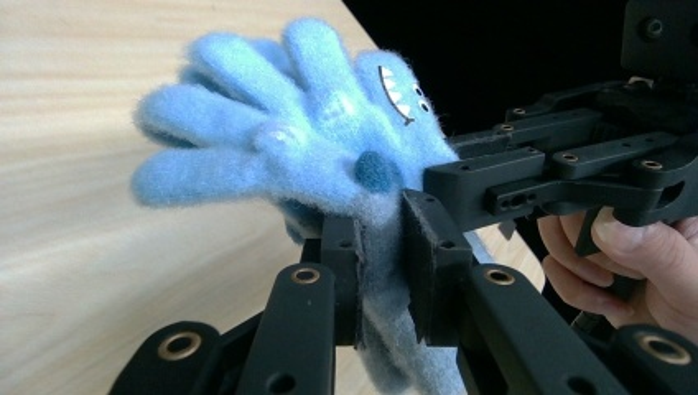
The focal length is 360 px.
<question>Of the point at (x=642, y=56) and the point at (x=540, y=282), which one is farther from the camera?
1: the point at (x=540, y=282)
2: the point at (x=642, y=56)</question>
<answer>1</answer>
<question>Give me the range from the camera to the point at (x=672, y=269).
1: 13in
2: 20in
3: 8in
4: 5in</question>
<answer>4</answer>
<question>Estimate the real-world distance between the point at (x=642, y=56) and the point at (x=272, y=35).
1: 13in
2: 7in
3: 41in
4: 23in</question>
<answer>1</answer>
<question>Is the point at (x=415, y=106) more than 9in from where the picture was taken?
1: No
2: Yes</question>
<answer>1</answer>
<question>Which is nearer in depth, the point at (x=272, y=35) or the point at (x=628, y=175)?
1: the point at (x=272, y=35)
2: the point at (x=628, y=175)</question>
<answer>2</answer>
